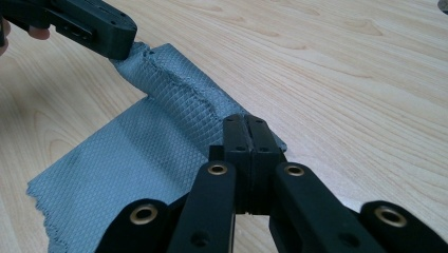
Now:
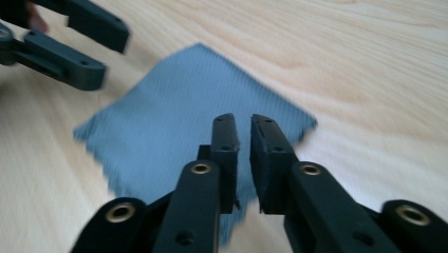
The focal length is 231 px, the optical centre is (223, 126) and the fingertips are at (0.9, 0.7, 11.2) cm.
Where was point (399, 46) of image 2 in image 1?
[340, 98]
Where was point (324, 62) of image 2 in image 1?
[273, 113]
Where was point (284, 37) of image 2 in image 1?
[237, 83]
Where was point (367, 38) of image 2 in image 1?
[312, 88]
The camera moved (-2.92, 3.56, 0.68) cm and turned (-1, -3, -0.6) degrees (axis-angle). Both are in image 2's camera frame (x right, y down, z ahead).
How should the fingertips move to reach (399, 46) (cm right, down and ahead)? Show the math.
Match in image 1: (340, 98)
Lens distortion: small
With the camera's turn undone = (340, 98) rotated by (1, 3, 0.6) degrees = (356, 94)
Disparity in y = 94 - 46 = 48 px
Pixels from centre = 94 - 126 = -32 px
Depth = (focal length * move down - pixels from centre * move ahead) / disparity = (231 * 3.56 - (-32) * 0.68) / 48 = (822.36 - (-21.76)) / 48 = 844.12 / 48 = 17.6 cm
Right of the camera: about 13.6 cm
Down from the camera: about -6.2 cm
From the fingertips = (right, down, depth) - fingertips = (13.6, -6.2, 17.6) - (0.9, 0.7, 11.2) = (12.7, -6.9, 6.4) cm
Would closing now pinch that exact spot? no
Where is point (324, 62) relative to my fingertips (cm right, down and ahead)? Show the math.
Match in image 1: (273, 113)
Lens distortion: small
With the camera's turn undone = (273, 113) rotated by (1, 3, 0.6) degrees = (286, 109)
Disparity in y = 109 - 62 = 47 px
Pixels from centre = 109 - 126 = -17 px
Depth = (focal length * move down - pixels from centre * move ahead) / disparity = (231 * 3.56 - (-17) * 0.68) / 47 = (822.36 - (-11.56)) / 47 = 833.92 / 47 = 17.7 cm
Right of the camera = (x - centre x) * depth / focal length = (324 - 223) * 17.7 / 231 = 7.7 cm
Down from the camera = (y - centre y) * depth / focal length = (62 - 126) * 17.7 / 231 = -4.9 cm
From the fingertips = (right, down, depth) - fingertips = (7.7, -4.9, 17.7) - (0.9, 0.7, 11.2) = (6.8, -5.6, 6.5) cm
Would closing now pinch that exact spot? no
